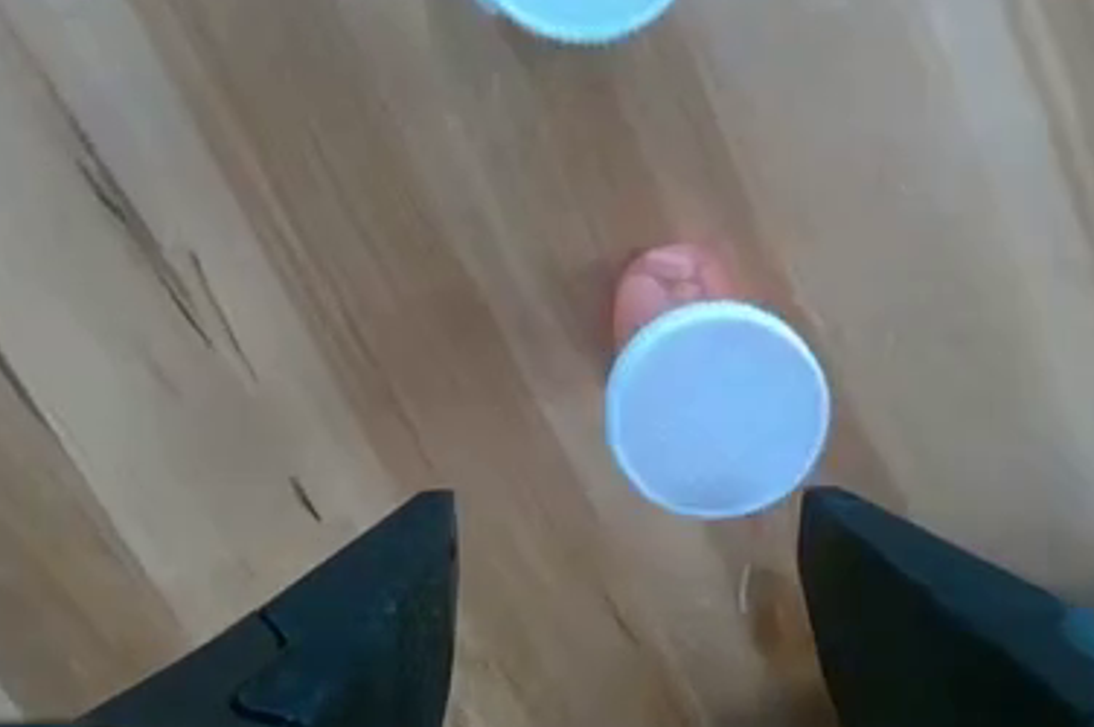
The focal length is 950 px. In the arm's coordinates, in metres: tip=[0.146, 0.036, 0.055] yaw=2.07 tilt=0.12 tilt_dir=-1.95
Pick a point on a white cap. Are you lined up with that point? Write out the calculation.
White cap: pixel (720, 405)
Going straight down, the gripper lands at: (644, 500)
Error right in the picture: about 0.008 m
Error up in the picture: about 0.013 m
Picture right, in the arm's axes = (cos(yaw), sin(yaw)) = (cos(2.07), sin(2.07)) = (-0.479, 0.878)
Picture up, in the arm's axes = (-sin(yaw), cos(yaw)) = (-0.878, -0.479)
Move = error right * picture right + error up * picture up = 0.008 * (-0.479, 0.878) + 0.013 * (-0.878, -0.479) = (-0.015, 0.001) m
Target = tip + move = (0.146, 0.036) + (-0.015, 0.001) = (0.131, 0.037) m
Length of the move = sqrt((-0.015)^2 + 0.001^2) = 0.015 m
Lined up (within 0.02 m)? 0.015 < 0.02, so yes
